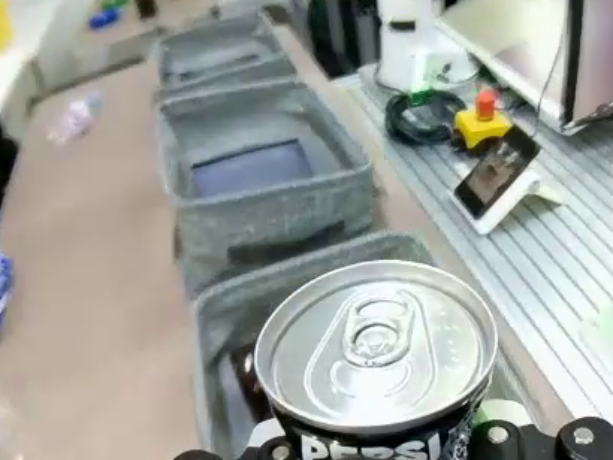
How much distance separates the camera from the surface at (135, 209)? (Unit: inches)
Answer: It's 28.7 inches away.
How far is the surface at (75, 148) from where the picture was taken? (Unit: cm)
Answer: It's roughly 90.5 centimetres from the lens.
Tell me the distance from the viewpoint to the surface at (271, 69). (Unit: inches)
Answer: Close to 32.8 inches.
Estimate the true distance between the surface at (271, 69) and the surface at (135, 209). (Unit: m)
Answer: Close to 0.307 metres.
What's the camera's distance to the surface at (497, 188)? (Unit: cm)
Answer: Somewhere near 76.4 centimetres.
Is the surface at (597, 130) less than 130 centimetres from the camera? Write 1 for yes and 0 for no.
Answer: 1
